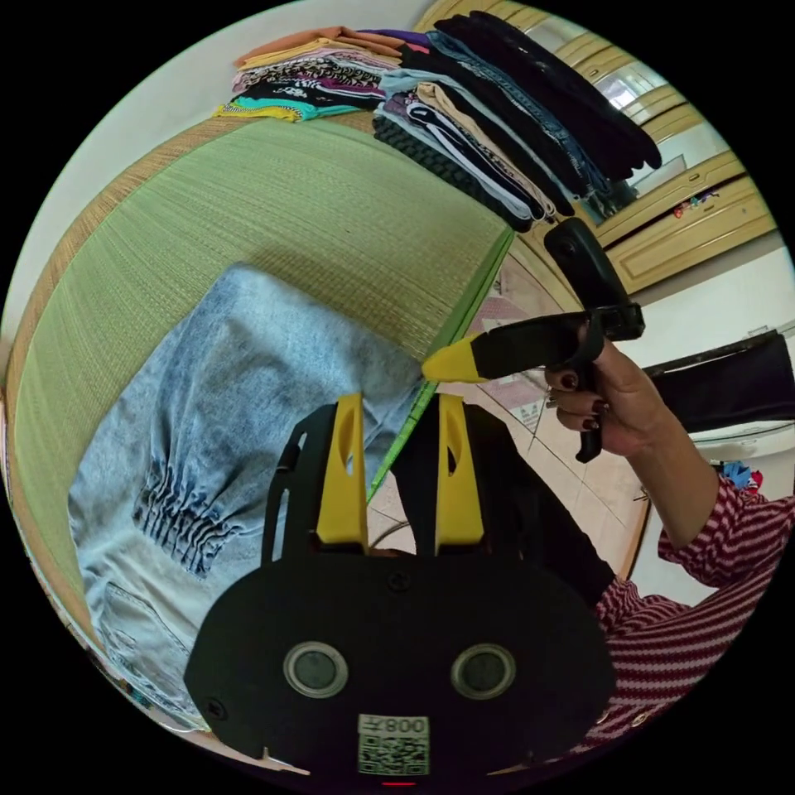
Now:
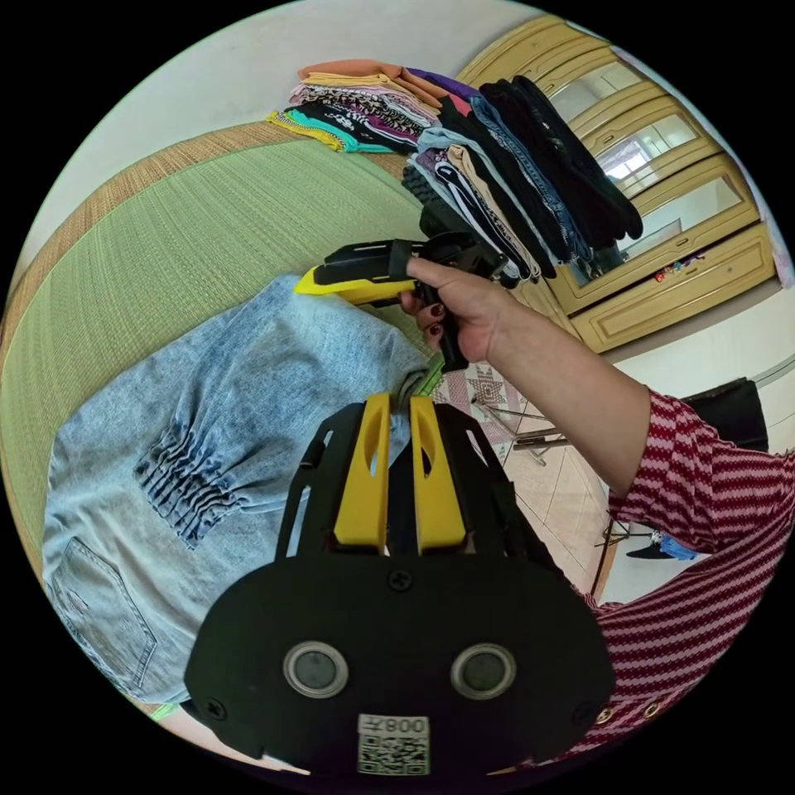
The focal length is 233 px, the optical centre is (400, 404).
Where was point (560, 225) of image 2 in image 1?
[568, 155]
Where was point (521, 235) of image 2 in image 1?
[525, 170]
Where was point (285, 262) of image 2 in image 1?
[245, 252]
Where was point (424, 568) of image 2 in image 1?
on the gripper
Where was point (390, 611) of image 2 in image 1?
on the gripper
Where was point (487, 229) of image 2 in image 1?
[483, 167]
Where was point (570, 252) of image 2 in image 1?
[586, 185]
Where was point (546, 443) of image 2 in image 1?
hidden
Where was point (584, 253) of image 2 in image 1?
[601, 185]
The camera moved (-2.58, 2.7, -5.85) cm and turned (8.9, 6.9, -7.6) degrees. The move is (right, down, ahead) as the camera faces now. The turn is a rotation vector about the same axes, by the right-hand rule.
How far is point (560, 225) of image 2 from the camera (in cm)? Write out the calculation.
Match in image 1: (568, 155)
Lens distortion: too large to triangulate
Estimated depth ≈ 34.1 cm
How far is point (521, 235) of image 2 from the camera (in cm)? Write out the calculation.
Match in image 1: (525, 170)
Lens distortion: too large to triangulate
Estimated depth ≈ 40.4 cm
